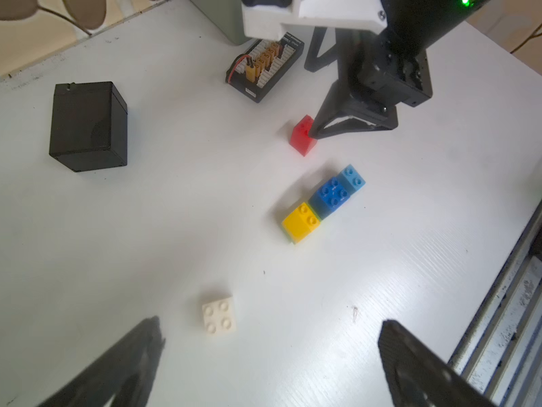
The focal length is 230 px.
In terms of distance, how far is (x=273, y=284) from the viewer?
0.288 meters

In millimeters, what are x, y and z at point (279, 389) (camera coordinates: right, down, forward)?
(9, 194, 255)

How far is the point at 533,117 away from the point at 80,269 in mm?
764

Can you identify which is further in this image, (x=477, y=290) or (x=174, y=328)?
(x=477, y=290)

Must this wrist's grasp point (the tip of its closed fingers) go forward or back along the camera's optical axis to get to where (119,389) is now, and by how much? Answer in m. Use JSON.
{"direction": "back", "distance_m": 0.022}

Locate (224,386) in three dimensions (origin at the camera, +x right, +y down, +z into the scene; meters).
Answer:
(-0.051, 0.188, 0.251)

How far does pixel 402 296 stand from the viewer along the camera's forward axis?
29.9cm

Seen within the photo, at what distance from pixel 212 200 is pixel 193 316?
0.447 ft

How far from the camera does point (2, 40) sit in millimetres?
338

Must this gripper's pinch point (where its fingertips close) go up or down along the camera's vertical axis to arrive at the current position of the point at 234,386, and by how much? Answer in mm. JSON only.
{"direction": "down", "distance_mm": 139}

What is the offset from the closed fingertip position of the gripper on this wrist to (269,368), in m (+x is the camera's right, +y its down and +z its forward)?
(-0.002, 0.126, 0.164)

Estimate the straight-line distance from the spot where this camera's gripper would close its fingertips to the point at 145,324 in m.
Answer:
0.049

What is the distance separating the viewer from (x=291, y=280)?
29.2 cm

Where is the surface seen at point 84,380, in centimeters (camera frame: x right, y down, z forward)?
(-5.2, 4.6, 6.4)

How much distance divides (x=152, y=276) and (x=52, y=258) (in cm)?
12.1

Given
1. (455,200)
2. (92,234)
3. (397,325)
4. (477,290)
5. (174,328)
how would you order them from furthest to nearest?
(455,200) > (477,290) > (92,234) > (174,328) > (397,325)

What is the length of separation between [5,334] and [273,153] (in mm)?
370

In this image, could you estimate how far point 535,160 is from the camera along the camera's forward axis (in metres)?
0.391

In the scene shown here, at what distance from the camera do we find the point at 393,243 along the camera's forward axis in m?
0.320

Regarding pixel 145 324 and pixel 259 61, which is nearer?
pixel 145 324

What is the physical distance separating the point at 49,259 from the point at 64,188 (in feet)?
0.282

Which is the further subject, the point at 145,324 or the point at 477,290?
the point at 477,290

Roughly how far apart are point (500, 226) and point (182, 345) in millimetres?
471

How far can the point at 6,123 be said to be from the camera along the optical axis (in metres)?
0.321

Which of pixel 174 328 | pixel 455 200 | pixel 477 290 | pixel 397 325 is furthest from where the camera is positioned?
pixel 455 200

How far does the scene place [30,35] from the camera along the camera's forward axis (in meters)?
0.353

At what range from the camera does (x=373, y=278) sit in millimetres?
302
